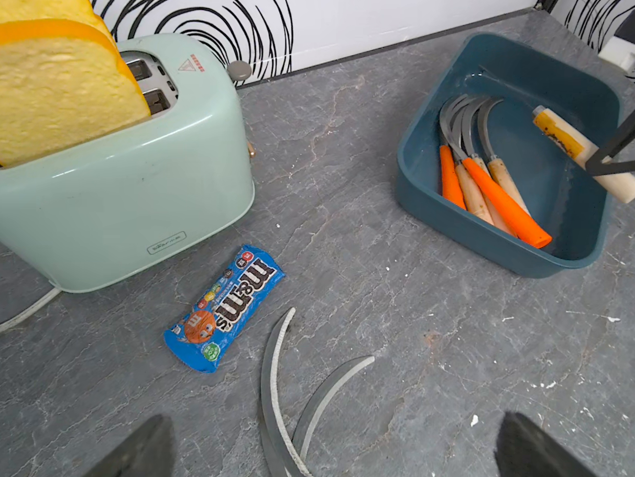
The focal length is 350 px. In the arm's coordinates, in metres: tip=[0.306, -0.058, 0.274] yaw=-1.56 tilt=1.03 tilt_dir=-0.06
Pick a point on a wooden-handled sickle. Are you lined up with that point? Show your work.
Wooden-handled sickle: at (565, 139)
Spot straight below the gripper: (304, 451)
Gap right in the image ≈ 0.277 m
Gap up in the image ≈ 0.276 m
Image right, in the arm's axes = (cos(yaw), sin(yaw)) = (cos(-1.56), sin(-1.56)) = (0.011, -1.000)
Image up, in the arm's axes = (-sin(yaw), cos(yaw)) = (1.000, 0.011)
Move = gap right × image right + gap up × image up = 0.277 × (0.011, -1.000) + 0.276 × (1.000, 0.011) = (0.279, -0.274) m
Goal = tip + move = (0.306, -0.058) + (0.279, -0.274) = (0.585, -0.332) m
Length of the move = √(0.279² + (-0.274)²) = 0.391 m
Lined up (within 0.02 m)? 0.391 ≥ 0.02, so no
